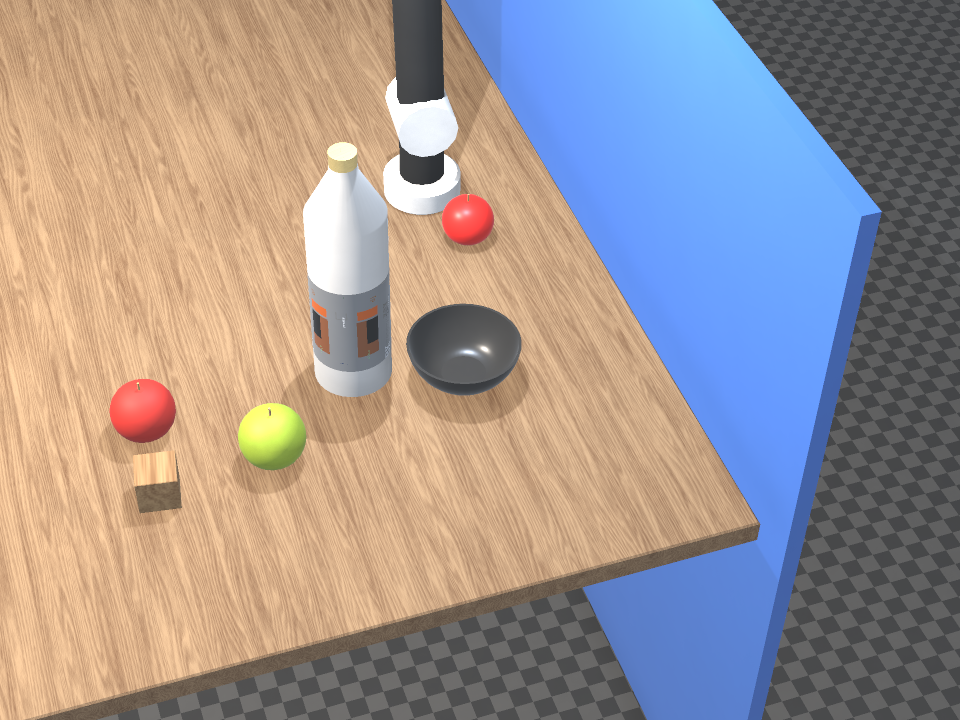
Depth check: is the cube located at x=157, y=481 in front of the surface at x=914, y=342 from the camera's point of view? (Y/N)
Y

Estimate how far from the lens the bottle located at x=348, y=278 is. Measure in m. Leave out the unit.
1.77

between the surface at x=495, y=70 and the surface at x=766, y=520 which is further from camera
surface at x=495, y=70

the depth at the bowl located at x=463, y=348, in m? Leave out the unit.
1.94

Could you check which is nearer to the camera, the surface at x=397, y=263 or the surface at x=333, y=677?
surface at x=397, y=263

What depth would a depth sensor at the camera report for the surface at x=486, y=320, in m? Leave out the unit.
1.94

